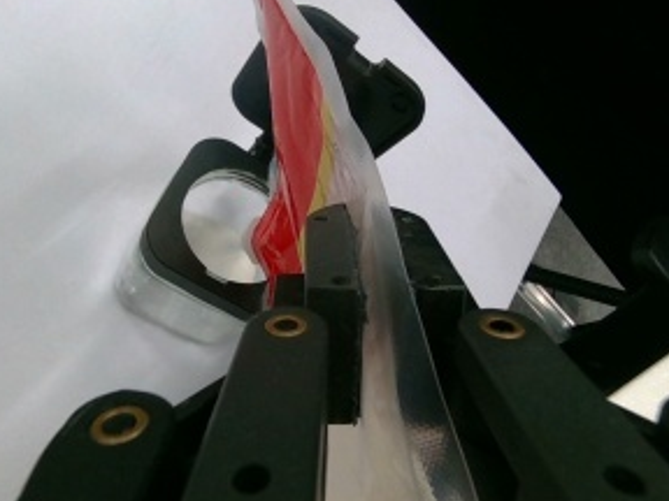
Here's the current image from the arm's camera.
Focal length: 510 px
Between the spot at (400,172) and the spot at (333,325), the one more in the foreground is the spot at (333,325).
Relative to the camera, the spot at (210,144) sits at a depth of 23.5 centimeters.
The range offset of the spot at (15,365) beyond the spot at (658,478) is 18.4 centimeters.
